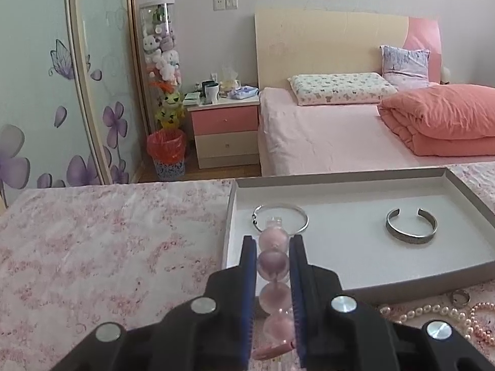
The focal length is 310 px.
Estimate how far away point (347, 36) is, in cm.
208.5
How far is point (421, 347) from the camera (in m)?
0.062
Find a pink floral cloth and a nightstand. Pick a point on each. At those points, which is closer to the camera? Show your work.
Pink floral cloth: pixel (72, 260), depth: about 31.8 cm
Nightstand: pixel (224, 128), depth: about 201.8 cm
Comparison: 31.8 < 201.8
Closer: pink floral cloth
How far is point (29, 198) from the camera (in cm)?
45.2
